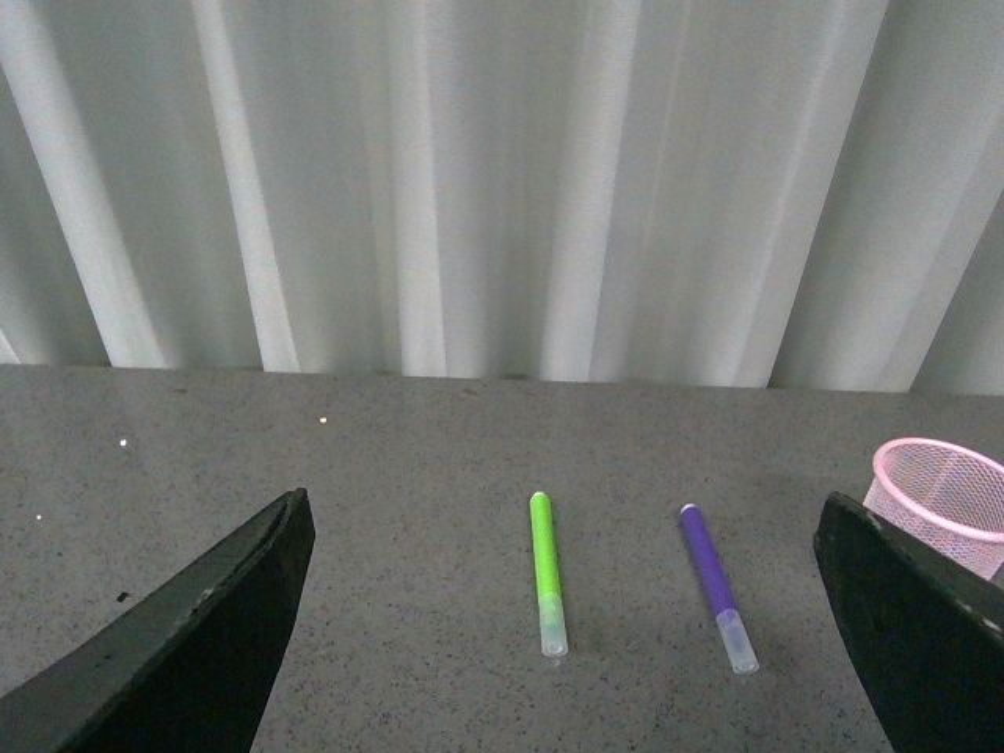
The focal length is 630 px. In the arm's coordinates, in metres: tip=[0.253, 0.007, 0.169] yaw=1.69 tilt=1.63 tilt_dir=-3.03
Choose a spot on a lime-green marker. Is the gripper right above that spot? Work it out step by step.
Lime-green marker: pixel (546, 574)
Going straight down, the gripper lands: below the picture
Offset right in the picture: about 0.030 m
Offset up in the picture: about 0.238 m
Picture right, in the arm's axes = (cos(yaw), sin(yaw)) = (cos(1.69), sin(1.69)) = (-0.119, 0.993)
Picture up, in the arm's axes = (-sin(yaw), cos(yaw)) = (-0.993, -0.119)
Move = offset right * picture right + offset up * picture up = 0.030 * (-0.119, 0.993) + 0.238 * (-0.993, -0.119) = (-0.240, 0.001) m
Target = tip + move = (0.253, 0.007) + (-0.240, 0.001) = (0.013, 0.008) m
Distance to move = sqrt((-0.240)^2 + 0.001^2) = 0.240 m
Lined up (within 0.02 m)? 0.240 >= 0.02, so no
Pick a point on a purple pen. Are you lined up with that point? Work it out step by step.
Purple pen: pixel (717, 584)
Going straight down, the gripper lands: below the picture
Offset right in the picture: about 0.145 m
Offset up in the picture: about 0.233 m
Picture right, in the arm's axes = (cos(yaw), sin(yaw)) = (cos(1.69), sin(1.69)) = (-0.119, 0.993)
Picture up, in the arm's axes = (-sin(yaw), cos(yaw)) = (-0.993, -0.119)
Move = offset right * picture right + offset up * picture up = 0.145 * (-0.119, 0.993) + 0.233 * (-0.993, -0.119) = (-0.249, 0.116) m
Target = tip + move = (0.253, 0.007) + (-0.249, 0.116) = (0.004, 0.123) m
Distance to move = sqrt((-0.249)^2 + 0.116^2) = 0.275 m
Lined up (within 0.02 m)? 0.275 >= 0.02, so no
